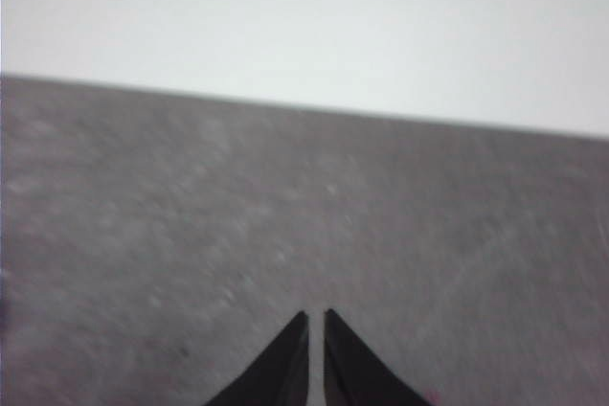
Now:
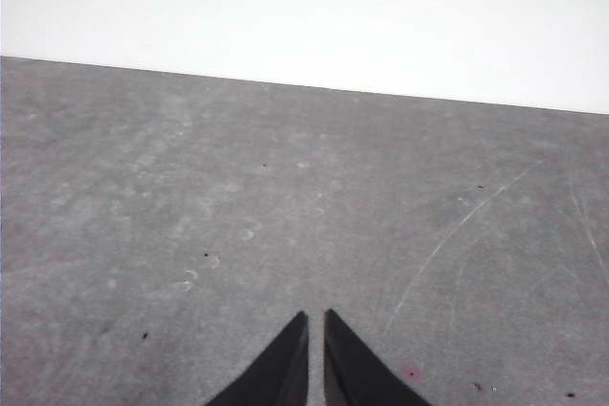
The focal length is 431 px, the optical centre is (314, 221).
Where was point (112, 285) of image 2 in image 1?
[156, 304]
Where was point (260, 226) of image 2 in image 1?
[292, 249]
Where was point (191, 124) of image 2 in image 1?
[228, 147]
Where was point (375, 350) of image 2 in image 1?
[397, 374]
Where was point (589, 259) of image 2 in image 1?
out of view
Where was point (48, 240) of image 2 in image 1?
[99, 259]
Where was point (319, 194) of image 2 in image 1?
[347, 219]
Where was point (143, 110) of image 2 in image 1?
[183, 133]
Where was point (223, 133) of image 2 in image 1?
[257, 156]
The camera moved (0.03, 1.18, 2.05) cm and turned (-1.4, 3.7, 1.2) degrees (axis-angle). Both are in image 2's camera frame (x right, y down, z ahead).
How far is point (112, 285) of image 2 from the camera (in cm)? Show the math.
Same point in image 1: (156, 304)
Lens distortion: small
Without the rotation = (156, 304) rotated by (1.4, -3.7, -1.2) degrees = (126, 299)
Parallax in x = 126 - 112 = 14 px
Pixels from centre = 126 - 314 = -188 px
Depth = (focal length × move right - pixels from centre × move ahead) / parallax = (431 × 0.03 - (-188) × 2.05) / 14 = (12.93 - (-385.4)) / 14 = 398.33 / 14 = 28.5 cm
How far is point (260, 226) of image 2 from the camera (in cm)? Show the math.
Same point in image 1: (292, 249)
Lens distortion: small
Without the rotation = (292, 249) rotated by (1.4, -3.7, -1.2) degrees = (264, 239)
Parallax in y = 239 - 226 = 13 px
Pixels from centre = 239 - 221 = 18 px
Depth = (focal length × move down - pixels from centre × move ahead) / parallax = (431 × 1.18 - 18 × 2.05) / 13 = (508.58 - 36.9) / 13 = 471.68 / 13 = 36.3 cm
